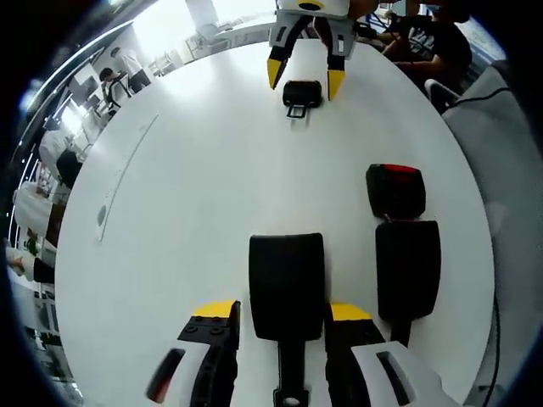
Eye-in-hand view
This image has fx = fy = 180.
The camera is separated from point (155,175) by 20.5 cm.
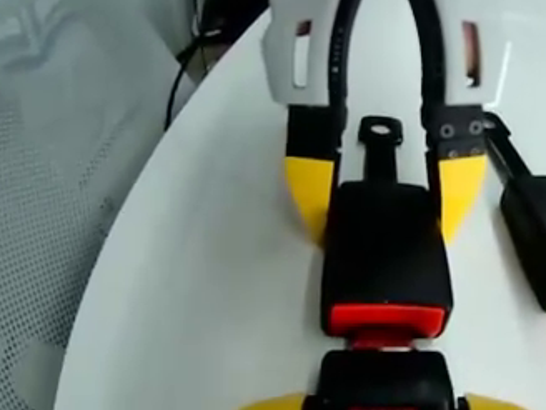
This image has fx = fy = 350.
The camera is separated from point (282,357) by 13.7 cm.
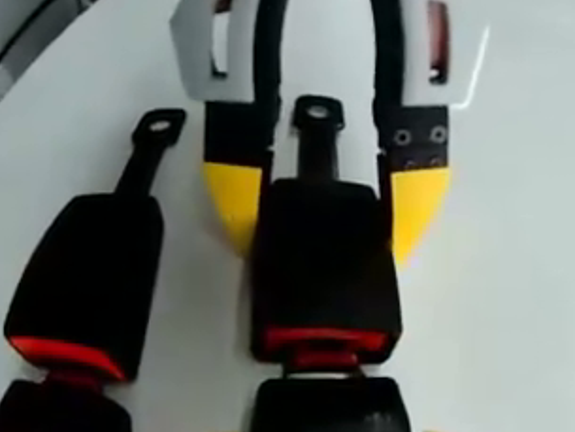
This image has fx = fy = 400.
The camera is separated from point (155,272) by 15.2 cm.
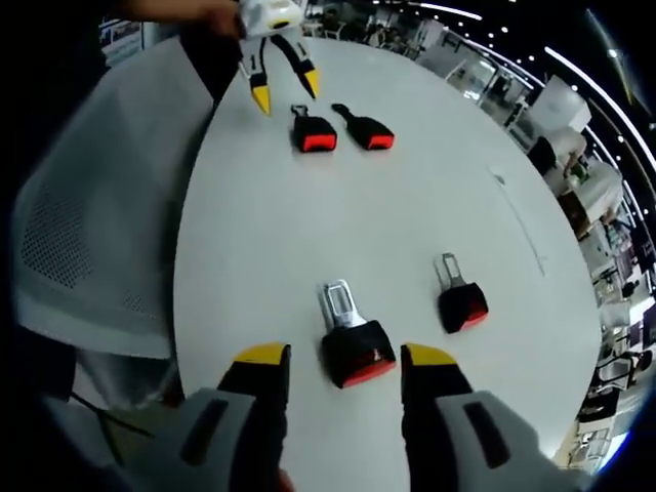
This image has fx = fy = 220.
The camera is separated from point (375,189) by 25.9 cm.
